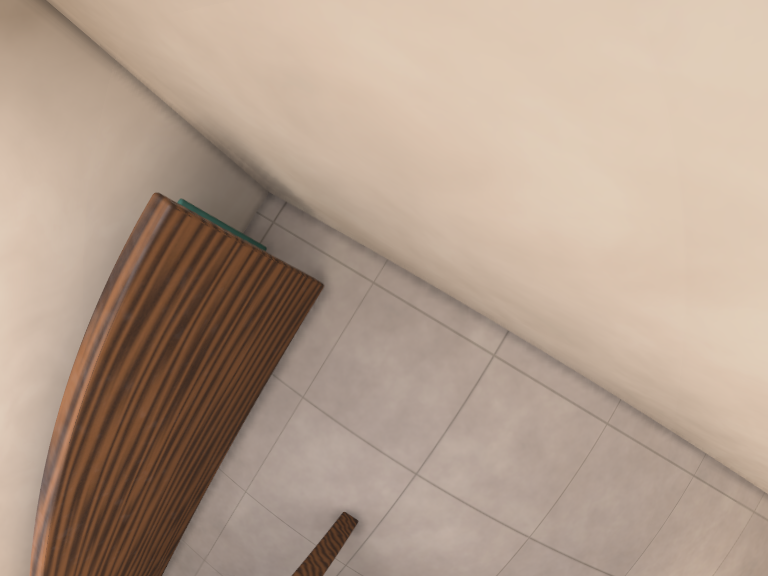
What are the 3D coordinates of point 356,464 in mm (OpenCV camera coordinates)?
(-100, 639, 1286)

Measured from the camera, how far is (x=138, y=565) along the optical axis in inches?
42.01

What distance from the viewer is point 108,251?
3.122ft

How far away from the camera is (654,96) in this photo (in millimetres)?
140

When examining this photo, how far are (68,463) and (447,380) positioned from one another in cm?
115.6

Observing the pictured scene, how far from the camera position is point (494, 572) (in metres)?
1.116

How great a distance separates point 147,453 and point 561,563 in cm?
146.3

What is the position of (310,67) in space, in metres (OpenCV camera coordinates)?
(-0.071, -0.212, 0.323)

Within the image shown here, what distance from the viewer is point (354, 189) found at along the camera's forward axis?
0.696 metres

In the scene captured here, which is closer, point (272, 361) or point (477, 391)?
point (477, 391)

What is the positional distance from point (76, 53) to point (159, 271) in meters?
0.576

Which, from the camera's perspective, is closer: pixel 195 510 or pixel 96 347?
pixel 96 347

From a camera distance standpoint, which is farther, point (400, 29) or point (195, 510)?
point (195, 510)

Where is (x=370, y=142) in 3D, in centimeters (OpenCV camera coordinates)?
(-1.6, -17.3, 43.3)

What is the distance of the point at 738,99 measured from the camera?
10.2 cm

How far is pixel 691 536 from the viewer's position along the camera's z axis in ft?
3.160

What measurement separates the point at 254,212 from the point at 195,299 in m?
0.818

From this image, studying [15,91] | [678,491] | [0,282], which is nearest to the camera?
[15,91]

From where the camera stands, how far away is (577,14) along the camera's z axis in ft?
0.419

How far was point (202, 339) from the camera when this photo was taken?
887mm

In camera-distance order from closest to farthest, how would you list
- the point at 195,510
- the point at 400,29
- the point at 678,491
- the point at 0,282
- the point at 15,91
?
the point at 400,29, the point at 15,91, the point at 0,282, the point at 678,491, the point at 195,510

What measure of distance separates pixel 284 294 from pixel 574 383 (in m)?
1.020

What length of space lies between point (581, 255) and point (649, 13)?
0.301m
